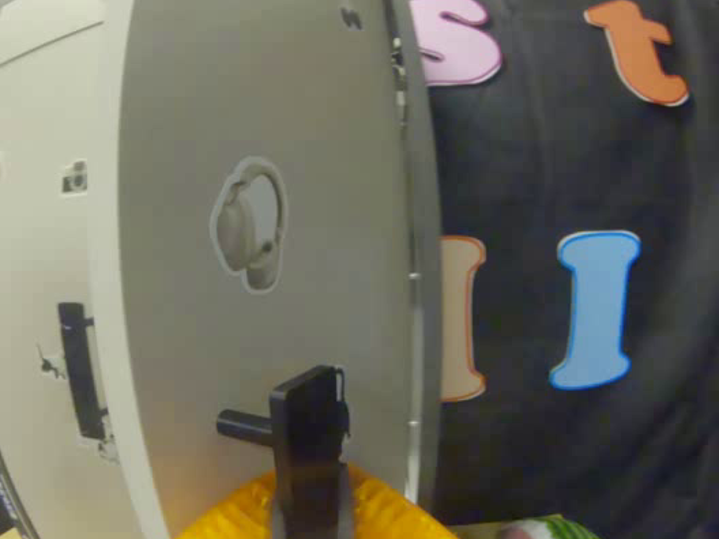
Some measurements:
Is the spot at 425,528 out past 4 centimetres from the camera?
(a) No (b) Yes

b

Please tell me the depth of the spot at 601,433 as seen from the camera.
(a) 61.4 centimetres (b) 34.6 centimetres

a

If you stretched a string from the spot at 549,2 straight to the spot at 601,433, how long would it be?
(a) 59.0 centimetres (b) 84.4 centimetres

b

From the camera, how far is the spot at 567,199?
(a) 59.4 centimetres (b) 37.9 centimetres (c) 93.0 centimetres

a

Give the depth of the spot at 549,2 relative to the camera.
(a) 423.0 centimetres (b) 218.0 centimetres (c) 112.3 centimetres (d) 57.9 centimetres

d

Judge whether the spot at 450,51 lies more than 100 centimetres away from the camera.
(a) No (b) Yes

a

Find the depth of the spot at 508,449.
(a) 106.6 centimetres (b) 64.0 centimetres (c) 177.5 centimetres (d) 38.5 centimetres

b

How far away does the spot at 605,178 sit from the point where this was shot?
(a) 58.3 centimetres (b) 100.0 centimetres

a

